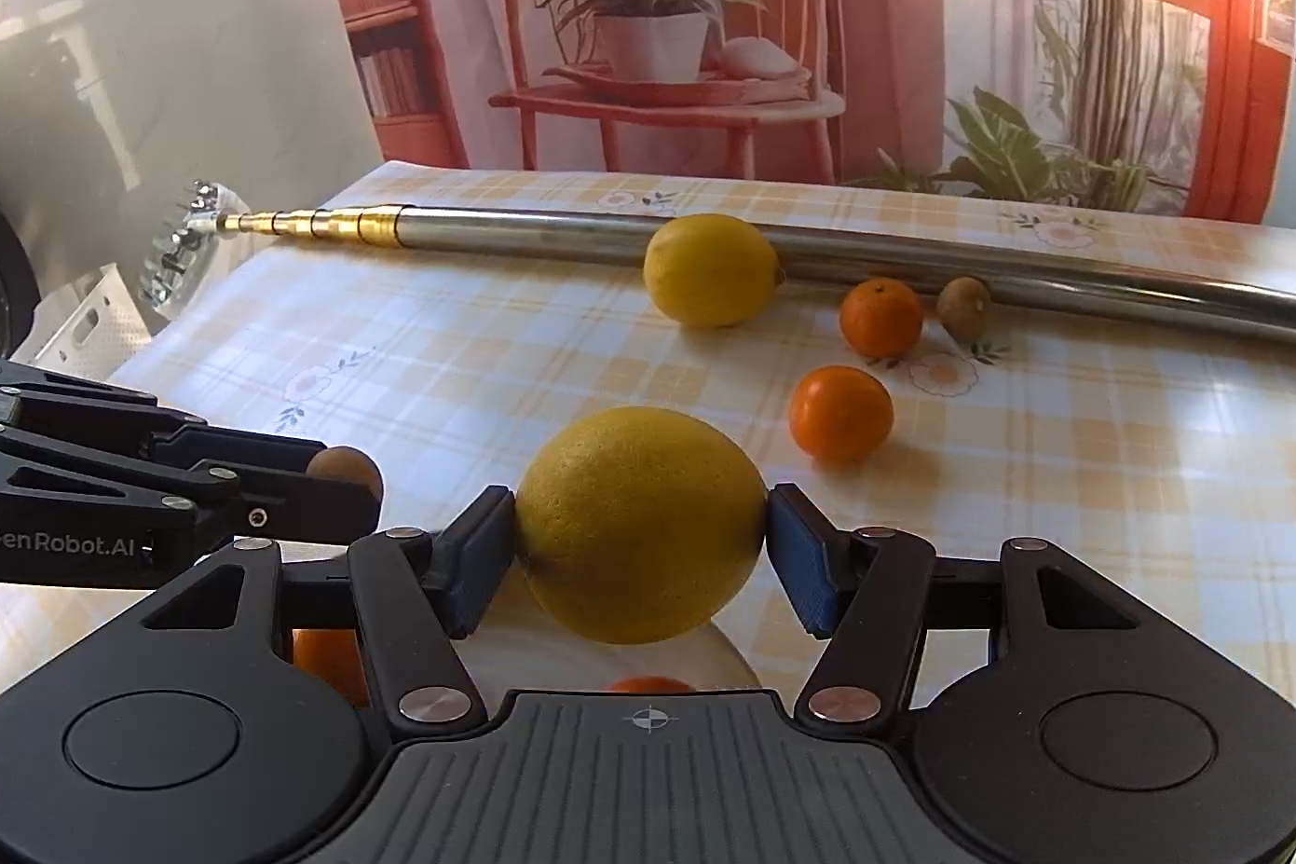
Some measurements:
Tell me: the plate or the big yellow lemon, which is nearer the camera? The big yellow lemon
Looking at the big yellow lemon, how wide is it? 1.8 inches
